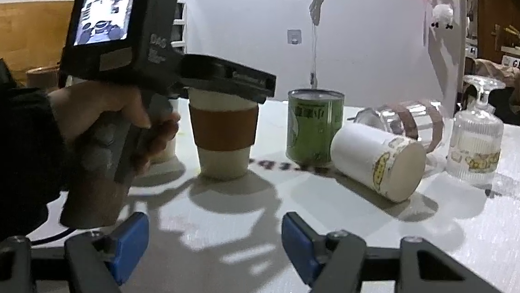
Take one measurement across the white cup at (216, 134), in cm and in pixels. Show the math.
True size ≈ 6.4 cm
Endpoints: (193, 132), (254, 139)
Apparent size = √((254 - 193)² + (139 - 132)²) = 61 px
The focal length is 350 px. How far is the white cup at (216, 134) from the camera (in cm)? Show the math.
Distance from the camera = focal length × true size / apparent size = 350 × 6.4 / 61 = 36.7 cm
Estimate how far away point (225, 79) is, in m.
0.26
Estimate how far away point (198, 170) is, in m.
0.40
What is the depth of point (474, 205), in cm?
27.8
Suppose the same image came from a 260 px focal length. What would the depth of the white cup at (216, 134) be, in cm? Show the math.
Distance from the camera = focal length × true size / apparent size = 260 × 6.4 / 61 = 27.3 cm
